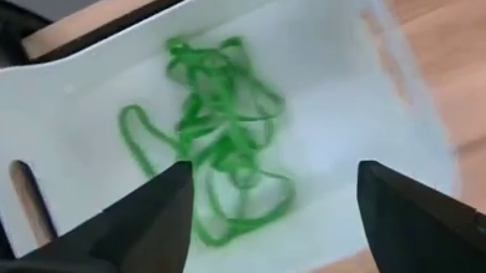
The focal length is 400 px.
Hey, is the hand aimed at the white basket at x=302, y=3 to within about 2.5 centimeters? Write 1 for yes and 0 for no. 0
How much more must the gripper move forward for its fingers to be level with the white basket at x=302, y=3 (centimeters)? That'd be 16.2 centimeters.
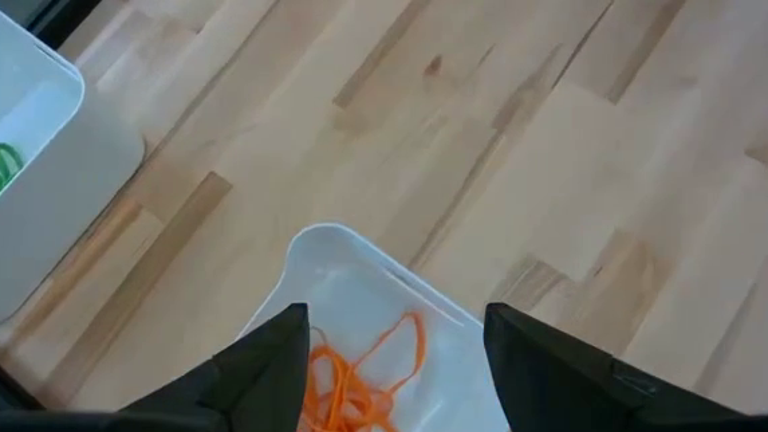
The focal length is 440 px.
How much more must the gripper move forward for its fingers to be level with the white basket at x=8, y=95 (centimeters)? That'd be 26.9 centimeters.
